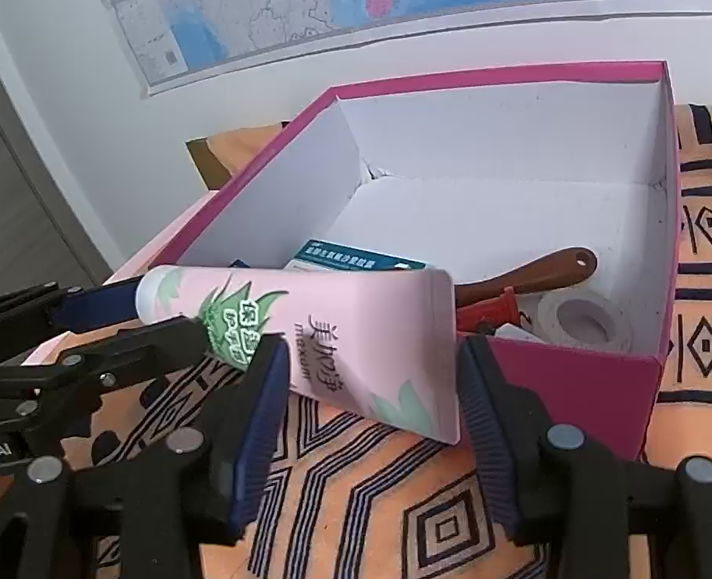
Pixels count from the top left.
camera depth of the point at [89, 488] ... 70 millimetres.
camera depth of the point at [522, 563] ... 184 millimetres.
camera depth of the point at [365, 101] ... 400 millimetres.
camera depth of the point at [225, 279] ... 162 millimetres.
